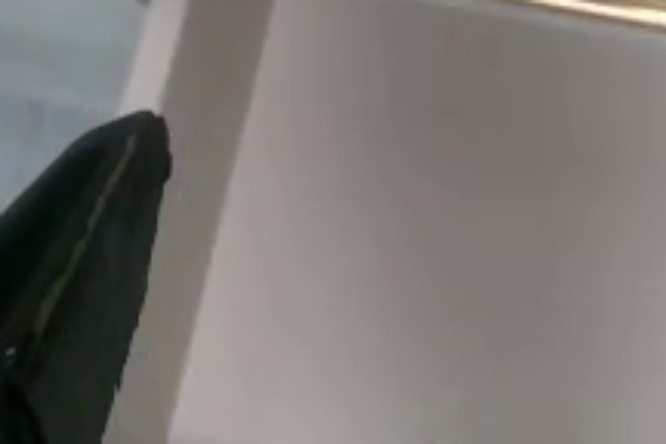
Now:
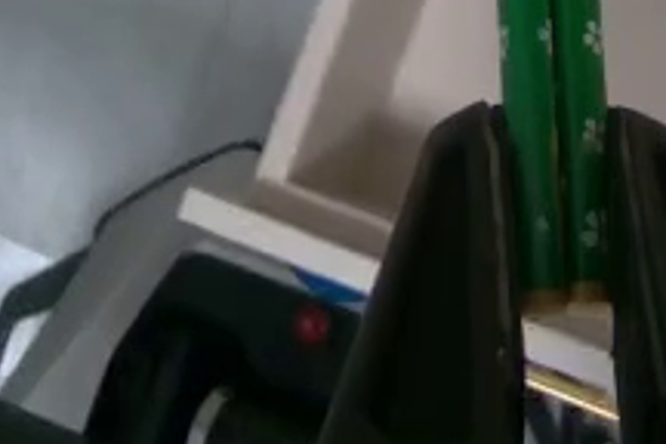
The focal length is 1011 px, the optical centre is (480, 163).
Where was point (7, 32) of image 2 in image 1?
out of view
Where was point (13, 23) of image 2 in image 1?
out of view
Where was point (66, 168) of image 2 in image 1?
out of view
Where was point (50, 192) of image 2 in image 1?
out of view
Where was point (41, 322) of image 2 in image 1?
out of view
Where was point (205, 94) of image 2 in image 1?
out of view
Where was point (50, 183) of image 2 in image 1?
out of view
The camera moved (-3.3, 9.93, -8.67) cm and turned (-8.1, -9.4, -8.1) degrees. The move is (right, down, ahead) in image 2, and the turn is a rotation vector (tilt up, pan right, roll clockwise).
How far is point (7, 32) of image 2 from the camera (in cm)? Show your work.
In image 1: out of view, so can't triangulate
Depth by eye ~ 114.1 cm
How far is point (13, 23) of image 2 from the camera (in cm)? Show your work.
In image 1: out of view, so can't triangulate
Depth by eye ~ 113.9 cm
